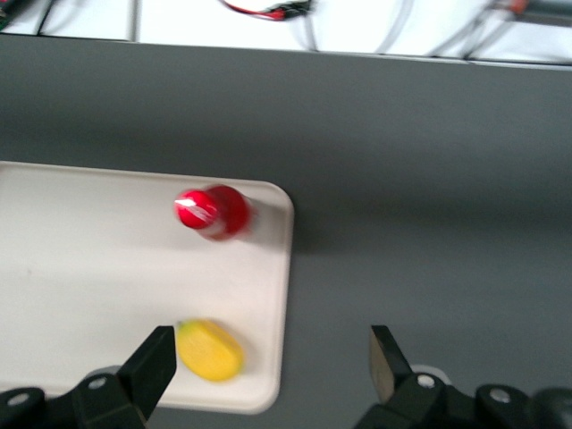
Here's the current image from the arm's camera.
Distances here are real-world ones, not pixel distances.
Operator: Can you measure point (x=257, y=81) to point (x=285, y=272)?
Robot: 9.2 inches
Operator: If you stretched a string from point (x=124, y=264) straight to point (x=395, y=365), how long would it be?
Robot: 14.8 inches
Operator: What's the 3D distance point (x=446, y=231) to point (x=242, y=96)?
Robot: 11.7 inches
